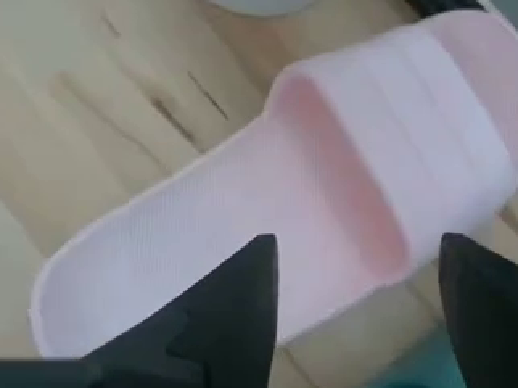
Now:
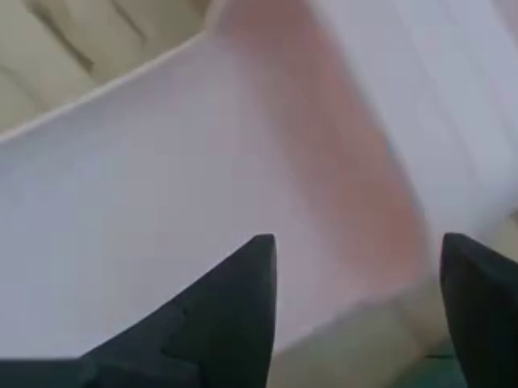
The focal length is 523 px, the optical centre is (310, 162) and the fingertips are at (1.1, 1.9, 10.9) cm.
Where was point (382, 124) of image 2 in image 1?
[374, 175]
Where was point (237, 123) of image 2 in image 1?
[287, 174]
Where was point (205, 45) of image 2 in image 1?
[263, 125]
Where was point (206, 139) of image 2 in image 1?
[268, 185]
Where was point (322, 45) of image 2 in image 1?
[335, 125]
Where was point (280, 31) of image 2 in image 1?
[309, 115]
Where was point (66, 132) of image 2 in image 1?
[182, 185]
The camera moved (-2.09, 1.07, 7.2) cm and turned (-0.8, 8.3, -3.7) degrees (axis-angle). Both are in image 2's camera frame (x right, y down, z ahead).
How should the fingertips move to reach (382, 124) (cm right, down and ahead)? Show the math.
Match in image 1: (374, 175)
Lens distortion: small
Corrected for the turn = (374, 175) rotated by (0.8, -8.3, 3.7) degrees = (297, 169)
Parallax in x = 297 - 382 = -85 px
Pixels from centre = 297 - 310 = -13 px
Depth = (focal length * move right - pixels from centre * move ahead) / parallax = (523 * (-2.09) - (-13) * 7.2) / (-85) = (-1093.07 - (-93.6)) / (-85) = -999.47 / (-85) = 11.8 cm
Right of the camera = (x - centre x) * depth / focal length = (382 - 310) * 11.8 / 523 = 1.6 cm
Down from the camera = (y - centre y) * depth / focal length = (124 - 162) * 11.8 / 523 = -0.9 cm
Offset = (right, down, depth) - fingertips = (1.6, -0.9, 11.8) - (1.1, 1.9, 10.9) = (0.5, -2.8, 0.9) cm
Would closing now pinch that exact spot? no
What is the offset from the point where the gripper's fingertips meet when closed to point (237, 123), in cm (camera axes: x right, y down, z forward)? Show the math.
Match in image 1: (287, 174)
Lens distortion: small
Corrected for the turn = (287, 174) rotated by (0.8, -8.3, 3.7) degrees = (210, 163)
Parallax in y = 163 - 123 = 40 px
Pixels from centre = 163 - 162 = 1 px
Depth = (focal length * move down - pixels from centre * move ahead) / parallax = (523 * 1.07 - 1 * 7.2) / 40 = (559.61 - 7.2) / 40 = 552.41 / 40 = 13.8 cm
Right of the camera = (x - centre x) * depth / focal length = (237 - 310) * 13.8 / 523 = -1.9 cm
Down from the camera = (y - centre y) * depth / focal length = (123 - 162) * 13.8 / 523 = -1.0 cm
Offset = (right, down, depth) - fingertips = (-1.9, -1.0, 13.8) - (1.1, 1.9, 10.9) = (-3.0, -2.9, 2.9) cm
Would closing now pinch that exact spot? no
